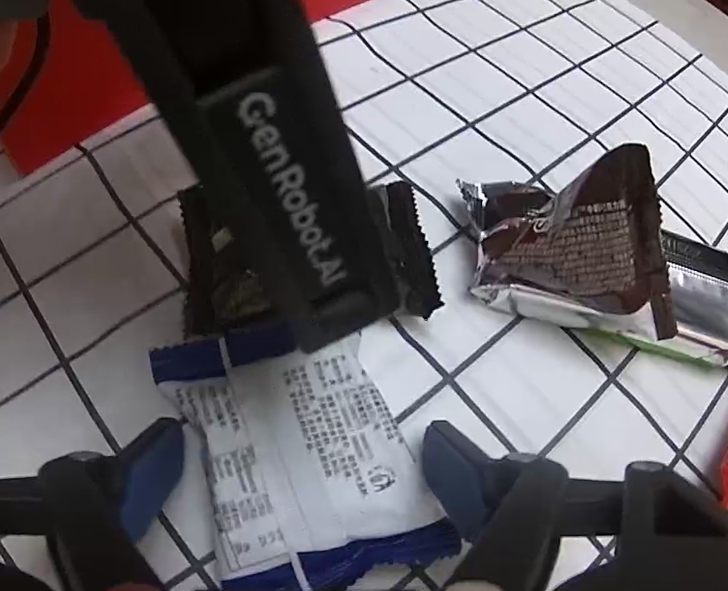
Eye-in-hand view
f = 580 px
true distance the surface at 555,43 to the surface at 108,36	23 cm
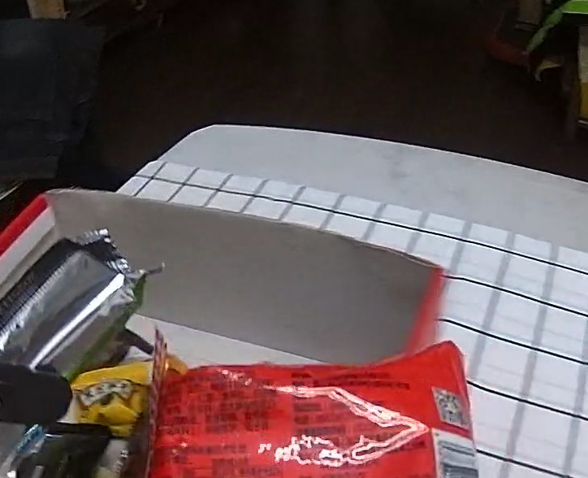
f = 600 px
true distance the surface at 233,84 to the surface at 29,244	214 cm
